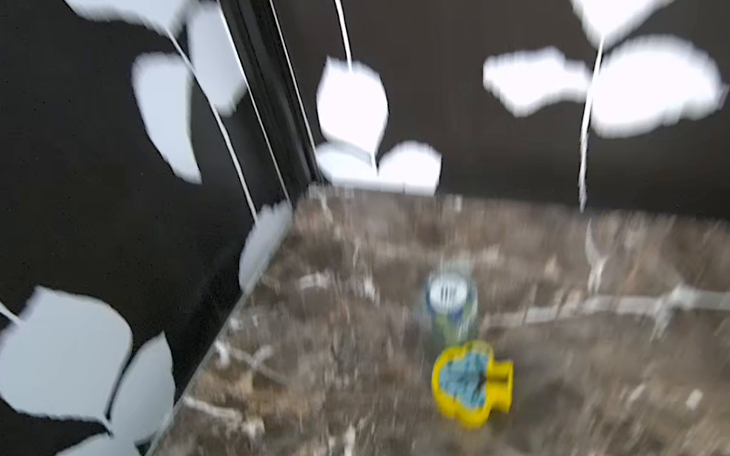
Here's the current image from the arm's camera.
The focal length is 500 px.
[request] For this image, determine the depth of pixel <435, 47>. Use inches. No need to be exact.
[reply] The camera is 17 inches from pixel <435, 47>.
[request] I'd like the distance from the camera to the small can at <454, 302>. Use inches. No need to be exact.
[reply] I'd say 13 inches.
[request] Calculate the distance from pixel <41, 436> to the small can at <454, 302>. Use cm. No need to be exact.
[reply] About 26 centimeters apart.
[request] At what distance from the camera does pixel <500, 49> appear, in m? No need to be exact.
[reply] Approximately 0.41 meters.
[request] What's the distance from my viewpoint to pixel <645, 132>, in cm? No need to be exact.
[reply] The depth is 40 centimeters.
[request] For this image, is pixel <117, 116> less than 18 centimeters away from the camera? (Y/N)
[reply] N.
